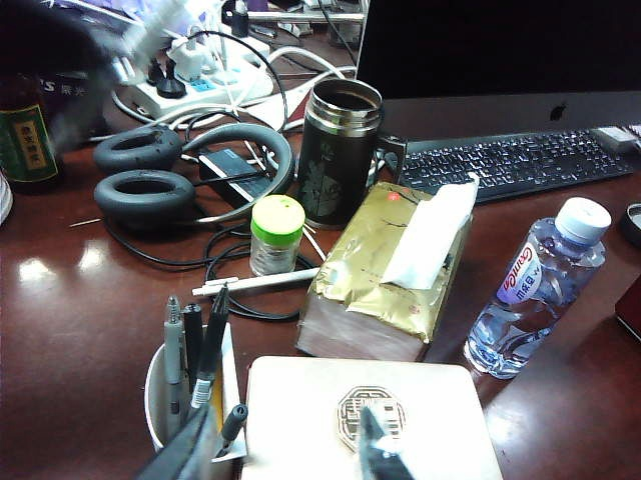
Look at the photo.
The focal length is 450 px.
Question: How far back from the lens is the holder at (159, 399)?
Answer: It's about 11.2 inches away.

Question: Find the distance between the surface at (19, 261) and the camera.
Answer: 17.7 inches.

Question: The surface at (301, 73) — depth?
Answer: I'd estimate 34.2 inches.

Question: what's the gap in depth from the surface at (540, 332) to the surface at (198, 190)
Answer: It's 7.4 inches deeper.

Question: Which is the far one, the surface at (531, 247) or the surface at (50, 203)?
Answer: The more distant is the surface at (50, 203).

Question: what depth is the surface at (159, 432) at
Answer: Close to 10.7 inches.

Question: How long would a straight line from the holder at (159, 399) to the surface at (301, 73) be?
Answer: About 28.3 inches apart.

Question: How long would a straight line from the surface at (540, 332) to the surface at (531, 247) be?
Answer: The distance is about 3.1 inches.

